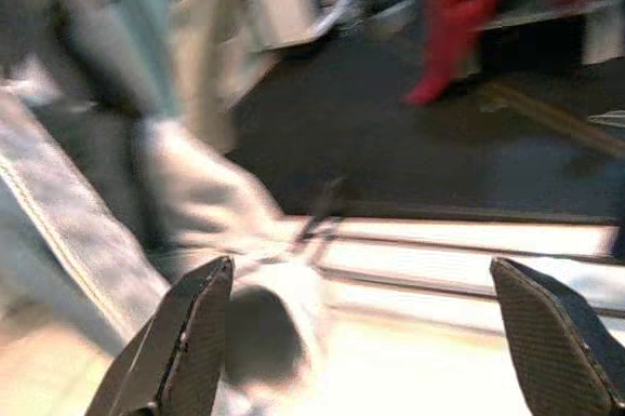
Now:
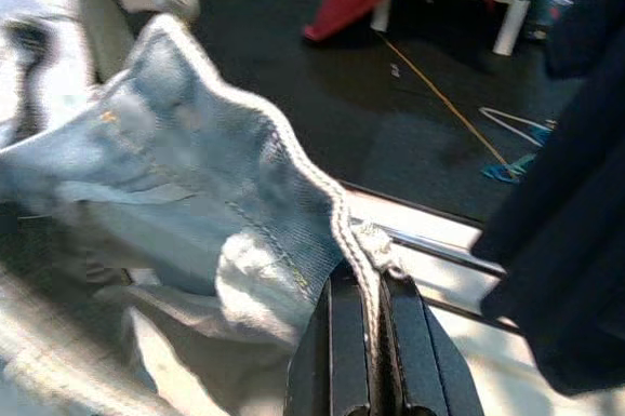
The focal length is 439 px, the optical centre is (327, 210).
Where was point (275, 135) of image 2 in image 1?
moved
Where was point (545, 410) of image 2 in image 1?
out of view
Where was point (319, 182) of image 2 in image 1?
moved
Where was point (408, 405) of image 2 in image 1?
on the gripper
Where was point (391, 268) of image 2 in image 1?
moved
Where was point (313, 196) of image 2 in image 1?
moved
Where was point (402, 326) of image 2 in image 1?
on the gripper
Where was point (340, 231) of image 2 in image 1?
moved
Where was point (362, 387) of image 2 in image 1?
on the gripper
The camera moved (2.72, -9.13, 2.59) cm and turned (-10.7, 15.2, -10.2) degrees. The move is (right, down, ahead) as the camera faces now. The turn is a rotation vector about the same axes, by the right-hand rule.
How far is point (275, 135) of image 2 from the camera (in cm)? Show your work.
In image 1: it moved, so can't triangulate
Depth by eye ≈ 10.3 cm
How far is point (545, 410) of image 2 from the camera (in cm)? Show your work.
In image 1: out of view, so can't triangulate
Depth by eye ≈ 82.1 cm
